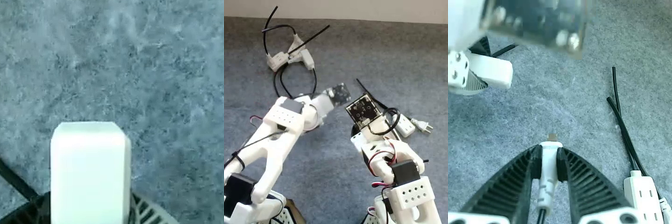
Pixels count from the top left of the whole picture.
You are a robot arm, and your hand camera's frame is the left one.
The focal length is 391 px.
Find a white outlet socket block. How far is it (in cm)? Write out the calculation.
Pixel: (88, 164)
Edges: (50, 219), (128, 219)
Apparent size = 128 − 50 = 78 px
True size ≈ 2.0 cm
Distance from the camera = focal length × true size / apparent size = 391 × 2.0 / 78 = 10.0 cm
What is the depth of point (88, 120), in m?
0.15
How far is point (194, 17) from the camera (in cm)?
13.8
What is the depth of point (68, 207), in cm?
10.1
